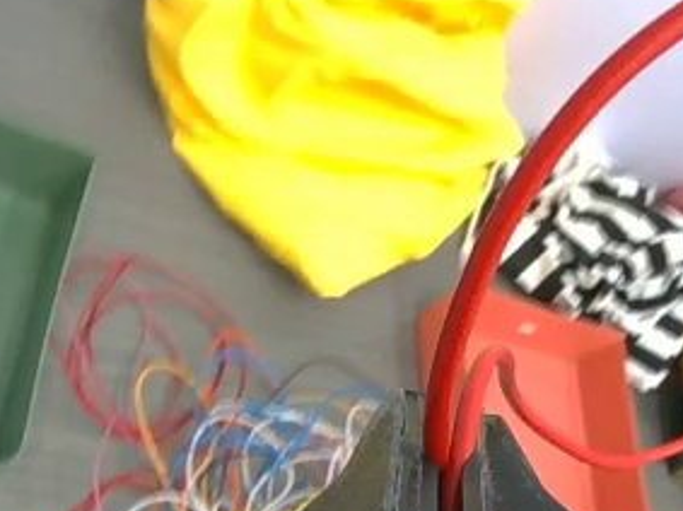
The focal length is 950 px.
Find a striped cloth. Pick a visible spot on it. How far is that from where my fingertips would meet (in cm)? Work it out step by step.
Where the fingertips would meet: pixel (444, 432), depth ≈ 14.9 cm
Striped cloth: pixel (599, 251), depth ≈ 83.5 cm
Ahead = object depth − fingertip depth = 83.5 − 14.9 = 68.6 cm
Right of the fingertips ≈ 12.1 cm
Down from the fingertips ≈ -7.5 cm
Distance = √(ahead² + right² + down²) = √(68.6² + 12.1² + (-7.5)²) = 70.1 cm
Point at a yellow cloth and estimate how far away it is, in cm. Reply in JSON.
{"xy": [331, 87], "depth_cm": 66.3}
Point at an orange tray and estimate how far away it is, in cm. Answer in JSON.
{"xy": [568, 357], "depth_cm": 85.3}
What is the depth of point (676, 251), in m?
0.828
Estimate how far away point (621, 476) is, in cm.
79.0
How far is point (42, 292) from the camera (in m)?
0.546
